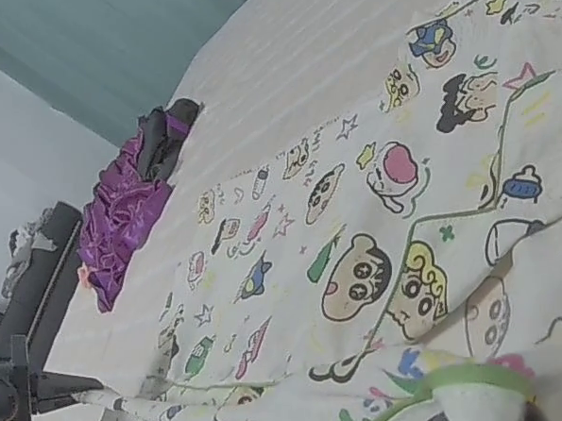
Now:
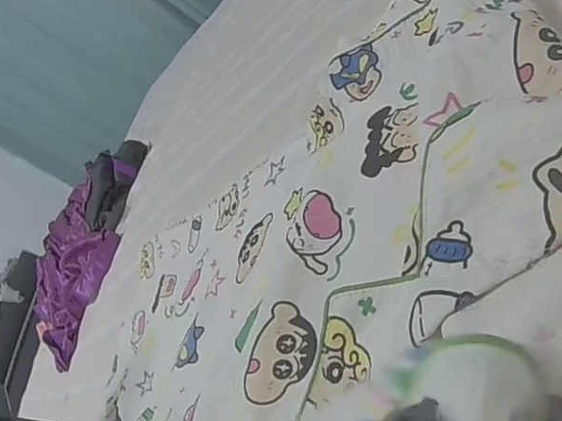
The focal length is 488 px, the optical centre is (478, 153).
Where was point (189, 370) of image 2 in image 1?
[255, 300]
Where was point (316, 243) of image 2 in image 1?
[394, 186]
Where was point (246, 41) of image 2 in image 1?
[306, 10]
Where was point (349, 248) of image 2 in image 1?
[424, 192]
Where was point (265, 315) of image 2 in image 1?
[344, 245]
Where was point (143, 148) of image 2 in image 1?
[195, 107]
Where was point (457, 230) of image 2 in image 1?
[530, 173]
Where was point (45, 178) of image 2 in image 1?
[84, 132]
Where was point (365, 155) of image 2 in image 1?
[440, 114]
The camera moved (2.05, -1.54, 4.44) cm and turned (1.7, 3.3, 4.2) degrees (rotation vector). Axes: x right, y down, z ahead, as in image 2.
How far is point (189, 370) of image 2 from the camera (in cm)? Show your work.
In image 1: (255, 300)
Lens distortion: too large to triangulate
Estimated depth ≈ 31.6 cm
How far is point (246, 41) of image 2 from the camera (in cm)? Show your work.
In image 1: (306, 10)
Lens distortion: too large to triangulate
Estimated depth ≈ 76.2 cm
